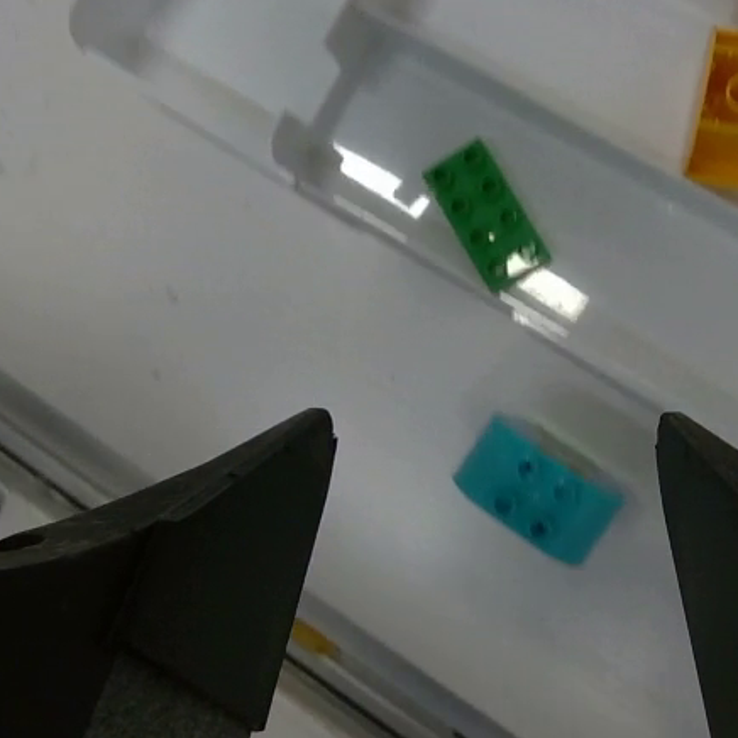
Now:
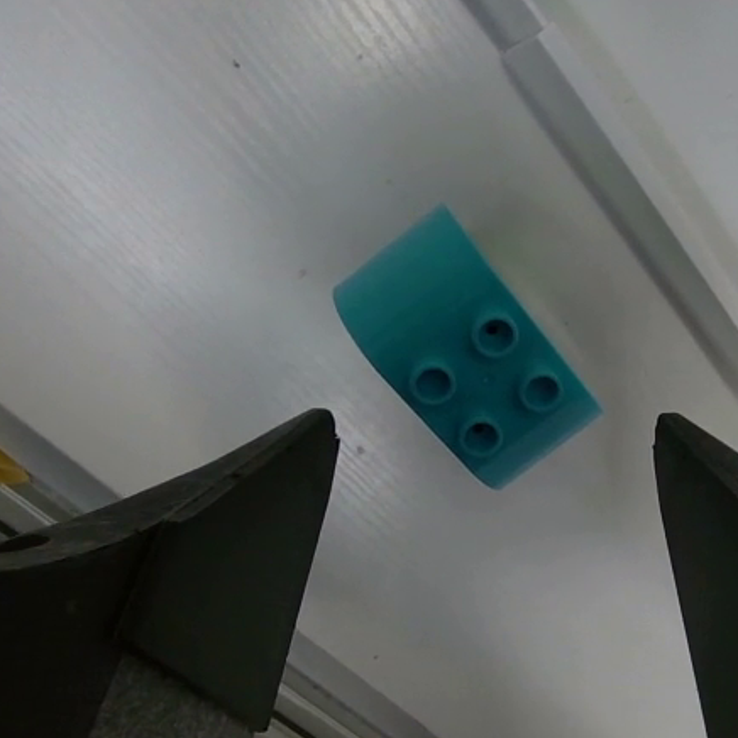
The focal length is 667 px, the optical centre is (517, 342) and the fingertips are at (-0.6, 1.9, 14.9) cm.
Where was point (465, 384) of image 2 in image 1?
[522, 502]
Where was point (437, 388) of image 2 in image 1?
[507, 507]
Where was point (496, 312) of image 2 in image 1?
[524, 456]
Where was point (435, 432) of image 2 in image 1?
[517, 534]
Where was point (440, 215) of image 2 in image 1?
[495, 416]
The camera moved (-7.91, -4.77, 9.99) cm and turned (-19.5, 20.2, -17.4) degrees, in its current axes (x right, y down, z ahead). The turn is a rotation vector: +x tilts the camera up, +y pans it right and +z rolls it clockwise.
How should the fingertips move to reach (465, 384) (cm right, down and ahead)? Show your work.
In image 1: (522, 502)
Lens distortion: small
Corrected for the turn = (522, 502) rotated by (19.5, -20.2, 17.4) degrees = (265, 232)
Parallax in x = 265 - 465 = -200 px
Pixels from centre = 265 - 517 = -252 px
Depth = (focal length × move right - pixels from centre × move ahead) / parallax = (667 × (-7.91) - (-252) × 9.99) / (-200) = (-5275.97 - (-2517.48)) / (-200) = -2758.49 / (-200) = 13.8 cm
Right of the camera = (x - centre x) × depth / focal length = (465 - 517) × 13.8 / 667 = -1.1 cm
Down from the camera = (y - centre y) × depth / focal length = (384 - 342) × 13.8 / 667 = 0.9 cm
From the fingertips = (right, down, depth) - fingertips = (-1.1, 0.9, 13.8) - (-0.6, 1.9, 14.9) = (-0.5, -1.0, -1.1) cm
Is that point where the fingertips would close? maybe
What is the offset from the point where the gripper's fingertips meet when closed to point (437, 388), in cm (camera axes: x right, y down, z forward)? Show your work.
In image 1: (507, 507)
Lens distortion: small
Corrected for the turn = (507, 507) rotated by (19.5, -20.2, 17.4) degrees = (247, 233)
Parallax in x = 247 - 437 = -190 px
Pixels from centre = 247 - 517 = -270 px
Depth = (focal length × move right - pixels from centre × move ahead) / parallax = (667 × (-7.91) - (-270) × 9.99) / (-190) = (-5275.97 - (-2697.3)) / (-190) = -2578.67 / (-190) = 13.6 cm
Right of the camera = (x - centre x) × depth / focal length = (437 - 517) × 13.6 / 667 = -1.6 cm
Down from the camera = (y - centre y) × depth / focal length = (388 - 342) × 13.6 / 667 = 0.9 cm
From the fingertips = (right, down, depth) - fingertips = (-1.6, 0.9, 13.6) - (-0.6, 1.9, 14.9) = (-1.0, -1.0, -1.3) cm
Is that point where the fingertips would close? maybe
